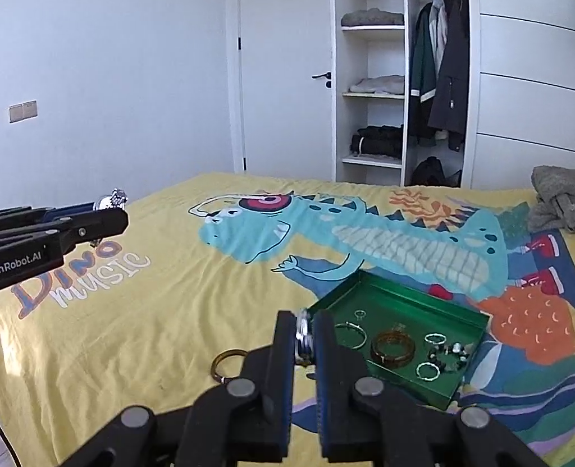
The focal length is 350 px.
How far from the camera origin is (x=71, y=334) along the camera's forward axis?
1.894ft

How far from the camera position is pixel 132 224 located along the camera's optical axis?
110.5 cm

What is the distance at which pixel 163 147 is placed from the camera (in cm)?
226.5

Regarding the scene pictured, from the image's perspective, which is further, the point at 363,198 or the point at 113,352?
the point at 363,198

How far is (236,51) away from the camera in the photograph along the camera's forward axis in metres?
2.52

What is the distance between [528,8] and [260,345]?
175.7 cm

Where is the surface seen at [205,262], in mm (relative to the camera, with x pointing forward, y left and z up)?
(845, 206, -72)

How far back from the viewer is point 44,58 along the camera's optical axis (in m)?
1.33

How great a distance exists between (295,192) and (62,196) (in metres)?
1.36

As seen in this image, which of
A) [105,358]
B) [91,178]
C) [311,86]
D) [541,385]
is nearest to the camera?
[541,385]

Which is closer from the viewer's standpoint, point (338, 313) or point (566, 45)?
point (338, 313)

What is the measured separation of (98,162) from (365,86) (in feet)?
5.38

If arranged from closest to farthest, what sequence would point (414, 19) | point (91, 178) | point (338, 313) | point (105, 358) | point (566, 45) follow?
point (105, 358), point (338, 313), point (566, 45), point (414, 19), point (91, 178)

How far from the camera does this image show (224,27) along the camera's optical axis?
245.9 cm

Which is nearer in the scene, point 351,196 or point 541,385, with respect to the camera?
point 541,385

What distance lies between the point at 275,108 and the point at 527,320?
2.41 metres

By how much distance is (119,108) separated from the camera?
6.136ft

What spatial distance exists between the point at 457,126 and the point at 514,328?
1.27 metres

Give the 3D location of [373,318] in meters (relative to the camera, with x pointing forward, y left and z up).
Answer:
(0.630, -0.162, -0.163)

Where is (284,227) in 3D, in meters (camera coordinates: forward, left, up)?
(1.028, 0.009, 0.018)

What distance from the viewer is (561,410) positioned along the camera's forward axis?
1.033 ft

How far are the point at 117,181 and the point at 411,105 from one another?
179.7 cm

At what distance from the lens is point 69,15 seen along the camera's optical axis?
1.36m
